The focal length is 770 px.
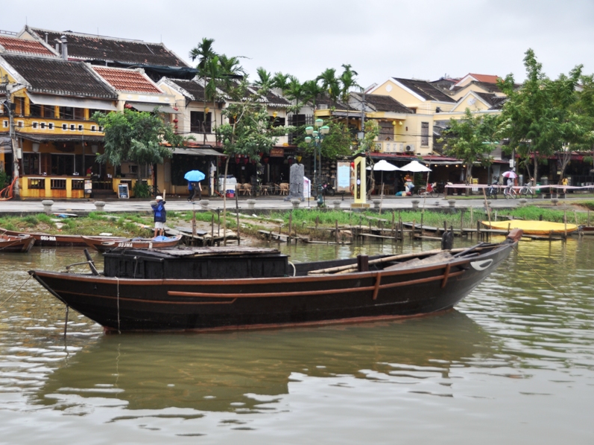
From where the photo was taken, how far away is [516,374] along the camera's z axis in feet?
36.2

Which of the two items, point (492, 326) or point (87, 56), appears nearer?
point (492, 326)

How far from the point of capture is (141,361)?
11.4 meters

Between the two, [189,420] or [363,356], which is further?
[363,356]

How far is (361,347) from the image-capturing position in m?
12.5

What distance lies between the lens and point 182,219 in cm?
3040

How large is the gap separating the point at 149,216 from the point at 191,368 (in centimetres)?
1994

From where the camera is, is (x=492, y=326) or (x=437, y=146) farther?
(x=437, y=146)

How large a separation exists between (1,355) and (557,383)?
26.5ft

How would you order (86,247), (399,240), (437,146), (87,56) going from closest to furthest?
(86,247)
(399,240)
(87,56)
(437,146)

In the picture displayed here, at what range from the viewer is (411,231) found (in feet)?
103

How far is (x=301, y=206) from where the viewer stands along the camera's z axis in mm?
37917

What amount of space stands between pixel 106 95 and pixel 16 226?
50.0 feet

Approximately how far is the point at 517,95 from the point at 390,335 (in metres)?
39.6

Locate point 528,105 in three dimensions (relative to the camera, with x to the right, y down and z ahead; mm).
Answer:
(14367, -7278, 47813)

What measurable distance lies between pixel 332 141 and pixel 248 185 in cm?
663

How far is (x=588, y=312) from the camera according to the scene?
51.4ft

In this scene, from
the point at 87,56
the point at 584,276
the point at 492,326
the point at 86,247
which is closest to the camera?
the point at 492,326

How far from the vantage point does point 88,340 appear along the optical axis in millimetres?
12616

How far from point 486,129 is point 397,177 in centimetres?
692

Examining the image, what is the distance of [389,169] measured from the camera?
48682mm

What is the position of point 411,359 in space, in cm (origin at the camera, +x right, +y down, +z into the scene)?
(177, 212, 1183)

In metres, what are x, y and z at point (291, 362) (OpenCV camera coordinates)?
(-0.09, 2.10, 11.48)
